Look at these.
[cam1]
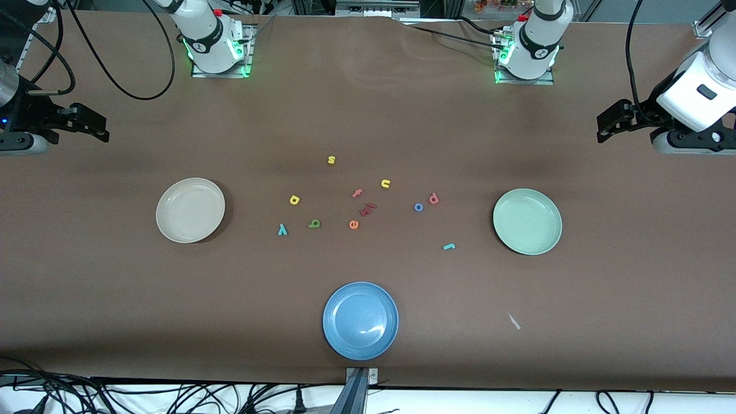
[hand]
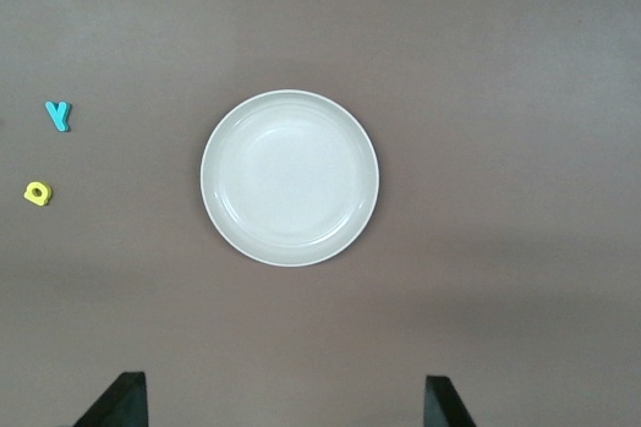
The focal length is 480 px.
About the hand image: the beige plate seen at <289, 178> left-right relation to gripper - left
